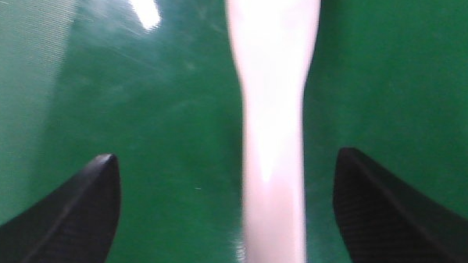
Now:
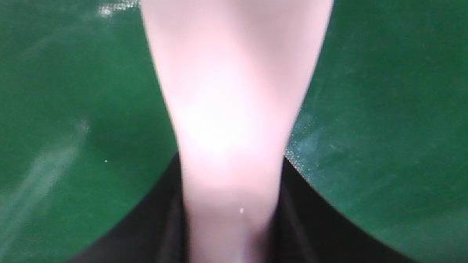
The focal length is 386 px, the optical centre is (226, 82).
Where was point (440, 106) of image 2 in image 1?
[425, 185]
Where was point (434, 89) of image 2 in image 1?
[421, 171]
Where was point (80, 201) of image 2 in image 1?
[164, 223]
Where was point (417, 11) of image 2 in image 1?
[408, 117]
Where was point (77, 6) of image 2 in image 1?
[203, 86]
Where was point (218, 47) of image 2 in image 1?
[298, 110]
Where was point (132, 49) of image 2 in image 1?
[228, 116]
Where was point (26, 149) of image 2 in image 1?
[142, 175]
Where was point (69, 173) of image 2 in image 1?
[164, 198]
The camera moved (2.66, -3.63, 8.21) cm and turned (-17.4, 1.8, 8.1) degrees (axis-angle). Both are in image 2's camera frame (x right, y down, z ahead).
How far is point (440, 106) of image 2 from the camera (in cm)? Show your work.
Match in image 1: (425, 185)
Lens distortion: small
With the camera's turn undone = (425, 185) rotated by (17.4, -1.8, -8.1) degrees = (409, 38)
Shift in y = 38 - 106 = -68 px
Pixels from centre = 38 - 82 = -44 px
Depth = (focal length * move down - pixels from centre * move ahead) / shift = (386 * (-3.63) - (-44) * 8.21) / (-68) = (-1401.18 - (-361.24)) / (-68) = -1039.94 / (-68) = 15.3 cm
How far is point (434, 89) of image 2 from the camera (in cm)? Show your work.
Match in image 1: (421, 171)
Lens distortion: small
With the camera's turn undone = (421, 171) rotated by (17.4, -1.8, -8.1) degrees = (406, 25)
Shift in y = 25 - 89 = -64 px
Pixels from centre = 25 - 82 = -57 px
Depth = (focal length * move down - pixels from centre * move ahead) / shift = (386 * (-3.63) - (-57) * 8.21) / (-64) = (-1401.18 - (-467.97)) / (-64) = -933.21 / (-64) = 14.6 cm
